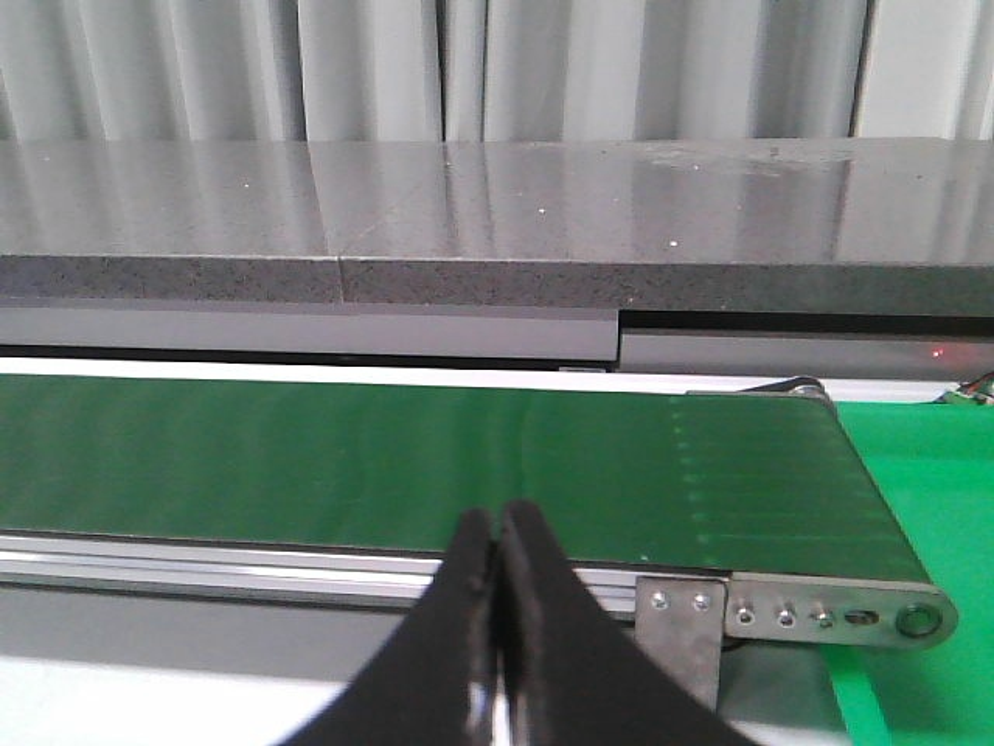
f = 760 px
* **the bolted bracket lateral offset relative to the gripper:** right: 7.0 centimetres
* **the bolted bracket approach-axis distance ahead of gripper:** 14.5 centimetres
